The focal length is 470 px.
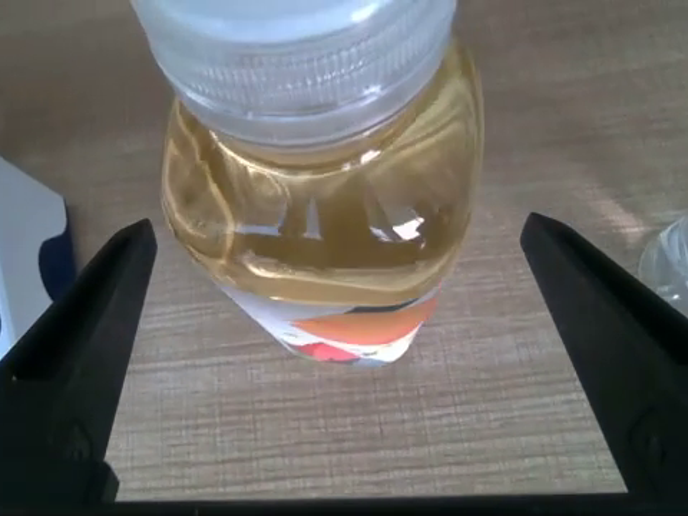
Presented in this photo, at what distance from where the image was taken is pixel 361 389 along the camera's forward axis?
0.18 metres

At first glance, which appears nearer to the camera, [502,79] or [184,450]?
[184,450]

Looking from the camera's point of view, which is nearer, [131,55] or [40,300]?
[40,300]

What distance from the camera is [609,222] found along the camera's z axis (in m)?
0.20

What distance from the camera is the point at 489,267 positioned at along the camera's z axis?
0.20 metres

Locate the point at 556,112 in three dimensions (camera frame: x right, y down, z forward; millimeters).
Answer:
(97, -67, 222)

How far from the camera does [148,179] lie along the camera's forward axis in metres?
0.22

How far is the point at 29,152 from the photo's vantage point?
237 mm

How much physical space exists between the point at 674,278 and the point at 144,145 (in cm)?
24.6

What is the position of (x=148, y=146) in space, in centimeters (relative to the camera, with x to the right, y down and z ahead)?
(-10.2, -5.8, 23.1)

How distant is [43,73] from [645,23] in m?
0.33

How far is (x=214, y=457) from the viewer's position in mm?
176

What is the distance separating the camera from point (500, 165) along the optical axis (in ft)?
0.70

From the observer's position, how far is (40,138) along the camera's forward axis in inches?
9.46

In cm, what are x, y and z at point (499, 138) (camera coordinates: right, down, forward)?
(7.0, -5.5, 21.9)

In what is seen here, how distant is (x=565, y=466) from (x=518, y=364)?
3.7cm

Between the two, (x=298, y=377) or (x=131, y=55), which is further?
(x=131, y=55)

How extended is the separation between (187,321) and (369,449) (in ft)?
0.30

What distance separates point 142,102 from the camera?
9.52 inches

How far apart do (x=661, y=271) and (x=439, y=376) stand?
9.7 cm
